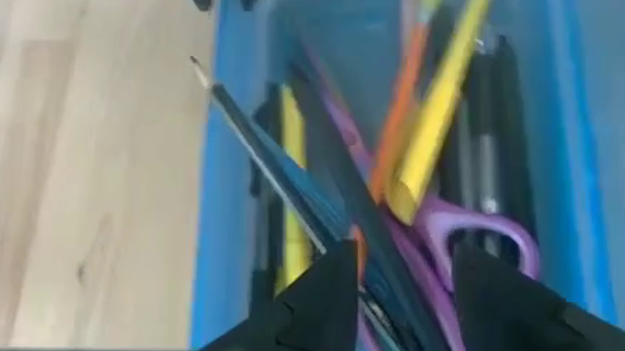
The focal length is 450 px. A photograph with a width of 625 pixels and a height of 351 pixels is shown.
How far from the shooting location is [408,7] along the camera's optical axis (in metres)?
0.205

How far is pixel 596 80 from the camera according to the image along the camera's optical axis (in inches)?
7.52

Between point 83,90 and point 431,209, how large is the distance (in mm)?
191

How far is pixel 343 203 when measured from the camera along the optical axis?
162mm

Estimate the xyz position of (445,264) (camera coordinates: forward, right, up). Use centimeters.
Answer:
(14.9, 4.6, -3.1)

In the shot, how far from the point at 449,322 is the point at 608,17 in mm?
163

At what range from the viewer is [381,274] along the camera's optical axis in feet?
0.485

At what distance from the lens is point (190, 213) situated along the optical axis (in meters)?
0.210

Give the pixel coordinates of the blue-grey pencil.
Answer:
[284,183]

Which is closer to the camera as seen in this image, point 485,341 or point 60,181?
point 485,341

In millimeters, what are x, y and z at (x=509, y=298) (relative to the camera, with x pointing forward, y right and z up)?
(72, 33, -21)

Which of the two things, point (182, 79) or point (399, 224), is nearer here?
point (399, 224)

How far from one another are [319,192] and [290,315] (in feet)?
0.329

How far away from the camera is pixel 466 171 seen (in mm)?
165

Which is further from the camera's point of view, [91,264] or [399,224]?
[91,264]

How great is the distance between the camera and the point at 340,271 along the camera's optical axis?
3.41 inches

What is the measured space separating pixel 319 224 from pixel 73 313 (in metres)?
0.127

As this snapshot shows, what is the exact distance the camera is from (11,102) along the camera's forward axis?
256 mm
